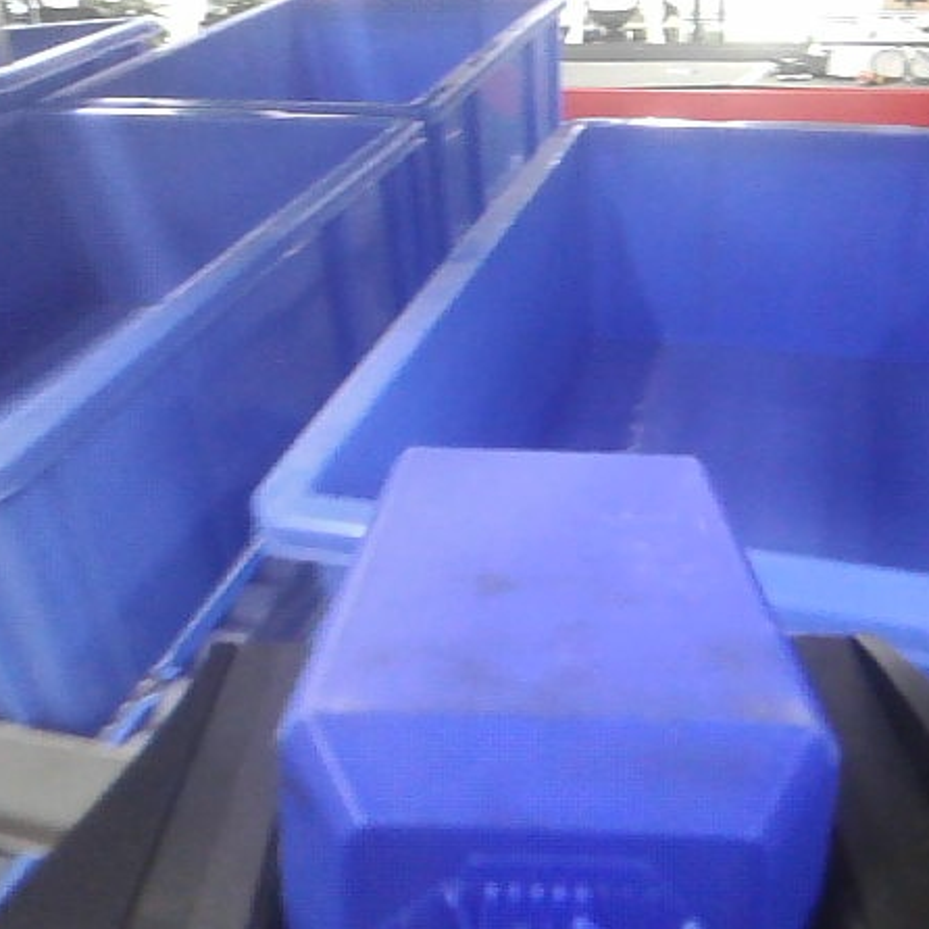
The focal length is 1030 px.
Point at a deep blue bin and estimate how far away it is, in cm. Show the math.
Location: (555, 734)
Opposite edges: (290, 706), (815, 706)
Size in the image = 815 - 290 = 525 px
Real size ≈ 3.7 cm
Distance = focal length · real size / size in the image = 1030 · 3.7 / 525 = 7.3 cm
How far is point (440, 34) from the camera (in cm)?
119.3
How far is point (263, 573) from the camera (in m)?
0.59
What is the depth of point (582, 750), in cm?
7.0
